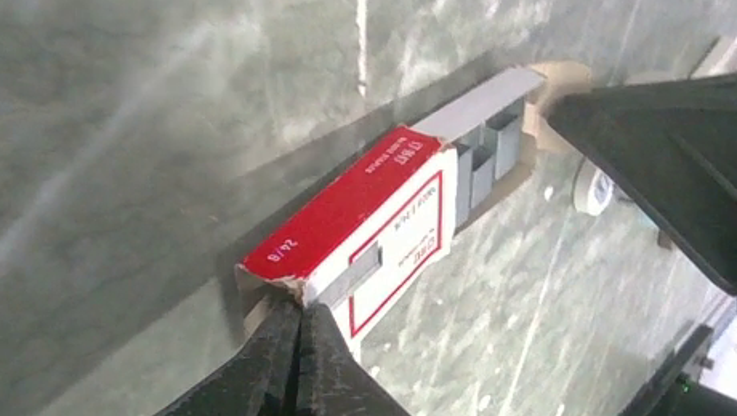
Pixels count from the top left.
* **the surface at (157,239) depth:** 143 millimeters.
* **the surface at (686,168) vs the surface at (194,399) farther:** The surface at (686,168).
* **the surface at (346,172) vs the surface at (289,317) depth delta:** 48 millimeters.
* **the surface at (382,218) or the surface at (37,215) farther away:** The surface at (382,218).
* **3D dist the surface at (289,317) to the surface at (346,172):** 57 millimeters.
